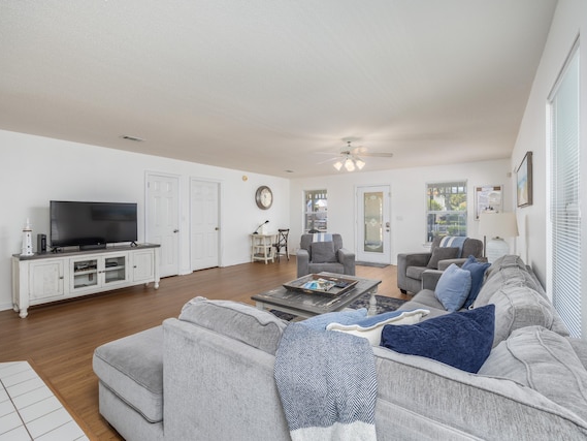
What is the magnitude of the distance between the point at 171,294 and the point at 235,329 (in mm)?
3622

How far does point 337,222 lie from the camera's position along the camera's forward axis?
7.34 meters

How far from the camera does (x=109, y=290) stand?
14.8ft

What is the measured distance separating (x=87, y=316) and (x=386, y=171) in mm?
5955

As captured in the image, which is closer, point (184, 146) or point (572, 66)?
point (572, 66)

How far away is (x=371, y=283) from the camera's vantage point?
313cm

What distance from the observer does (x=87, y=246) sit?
423 centimetres

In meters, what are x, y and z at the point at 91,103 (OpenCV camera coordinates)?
(-1.89, -1.10, 2.82)

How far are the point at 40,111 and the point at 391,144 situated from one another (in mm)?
4142

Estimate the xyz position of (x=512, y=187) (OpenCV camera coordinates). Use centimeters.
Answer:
(393, -59, 499)

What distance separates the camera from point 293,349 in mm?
904

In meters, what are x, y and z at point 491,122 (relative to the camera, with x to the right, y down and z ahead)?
(2.29, -1.13, 3.22)

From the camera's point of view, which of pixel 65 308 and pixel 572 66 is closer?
pixel 572 66

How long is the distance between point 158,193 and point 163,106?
9.24ft

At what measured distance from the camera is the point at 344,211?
723cm

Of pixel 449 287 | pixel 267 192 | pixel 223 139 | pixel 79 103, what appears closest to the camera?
pixel 449 287

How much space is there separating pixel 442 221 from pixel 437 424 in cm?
610

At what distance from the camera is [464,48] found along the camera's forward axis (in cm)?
183

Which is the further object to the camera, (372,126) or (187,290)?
(187,290)

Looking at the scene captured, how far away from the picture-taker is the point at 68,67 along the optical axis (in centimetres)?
216

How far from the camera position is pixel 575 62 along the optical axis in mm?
1310

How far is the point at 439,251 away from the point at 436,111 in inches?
82.4

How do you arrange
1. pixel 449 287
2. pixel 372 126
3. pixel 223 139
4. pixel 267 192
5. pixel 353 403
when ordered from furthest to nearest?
pixel 267 192 → pixel 223 139 → pixel 372 126 → pixel 449 287 → pixel 353 403
